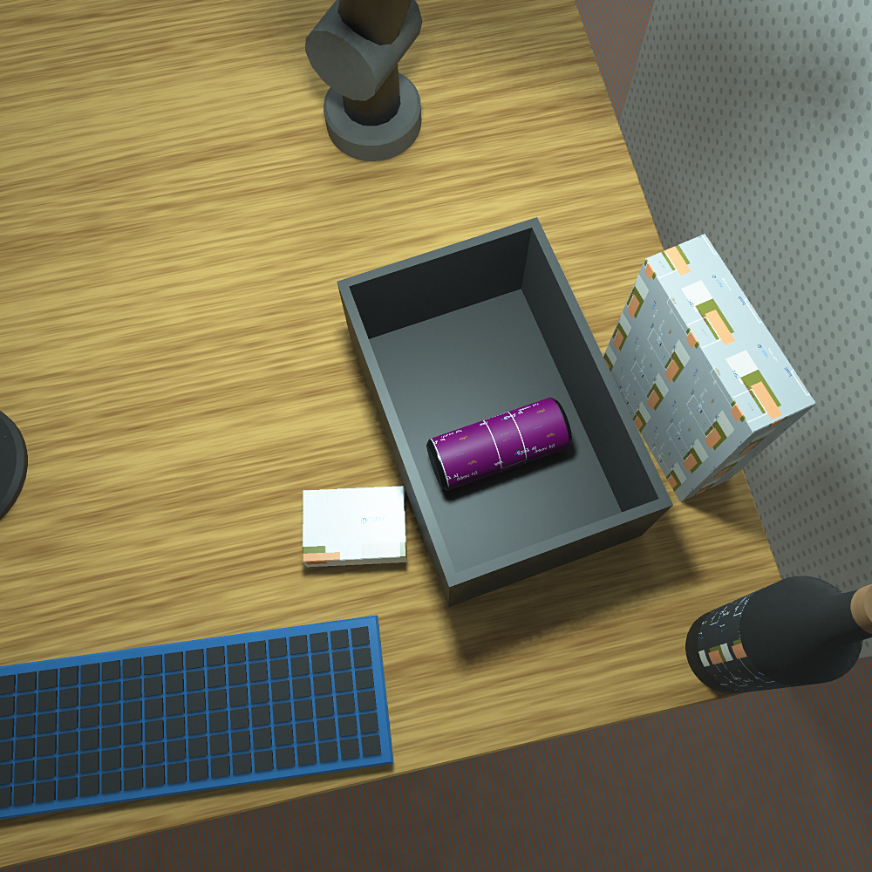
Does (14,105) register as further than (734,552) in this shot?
Yes

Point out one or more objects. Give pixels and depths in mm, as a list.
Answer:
- can [499, 443]: 787 mm
- box [354, 526]: 790 mm

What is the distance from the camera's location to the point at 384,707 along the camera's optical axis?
0.75 metres

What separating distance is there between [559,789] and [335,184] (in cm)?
119.0

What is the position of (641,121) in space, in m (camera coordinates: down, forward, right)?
(-0.661, 1.754, 0.431)

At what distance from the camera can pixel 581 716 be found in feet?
2.49

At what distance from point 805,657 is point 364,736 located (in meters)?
0.38

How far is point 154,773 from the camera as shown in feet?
2.39

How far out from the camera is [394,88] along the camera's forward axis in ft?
2.95

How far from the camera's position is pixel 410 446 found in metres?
0.84

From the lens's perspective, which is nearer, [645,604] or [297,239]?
[645,604]

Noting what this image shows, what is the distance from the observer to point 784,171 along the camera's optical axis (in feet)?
4.09

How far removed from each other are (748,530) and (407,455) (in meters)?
0.35

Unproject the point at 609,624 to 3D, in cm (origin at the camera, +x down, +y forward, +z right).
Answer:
(17.7, 78.5, 16.3)

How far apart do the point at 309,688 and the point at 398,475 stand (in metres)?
0.22

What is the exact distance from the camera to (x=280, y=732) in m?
0.74

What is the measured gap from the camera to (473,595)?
2.537 feet

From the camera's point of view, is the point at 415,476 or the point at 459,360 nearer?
the point at 415,476
